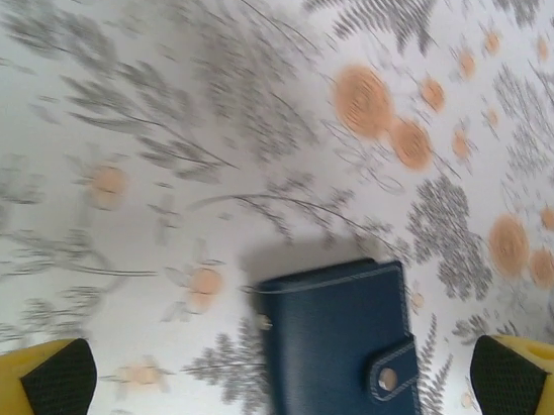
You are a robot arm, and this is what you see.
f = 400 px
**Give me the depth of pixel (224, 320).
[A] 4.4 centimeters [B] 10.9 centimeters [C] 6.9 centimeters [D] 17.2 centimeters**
[D] 17.2 centimeters

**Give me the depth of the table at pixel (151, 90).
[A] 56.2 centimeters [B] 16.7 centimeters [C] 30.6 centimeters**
[B] 16.7 centimeters

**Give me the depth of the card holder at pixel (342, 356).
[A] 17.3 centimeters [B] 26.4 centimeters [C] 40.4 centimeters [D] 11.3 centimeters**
[A] 17.3 centimeters

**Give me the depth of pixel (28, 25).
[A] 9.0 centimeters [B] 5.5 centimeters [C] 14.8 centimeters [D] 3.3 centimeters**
[C] 14.8 centimeters

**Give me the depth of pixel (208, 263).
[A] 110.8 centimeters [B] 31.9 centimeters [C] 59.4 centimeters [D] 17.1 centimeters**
[D] 17.1 centimeters

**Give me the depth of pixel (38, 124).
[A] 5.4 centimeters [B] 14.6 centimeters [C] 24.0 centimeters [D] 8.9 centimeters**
[B] 14.6 centimeters

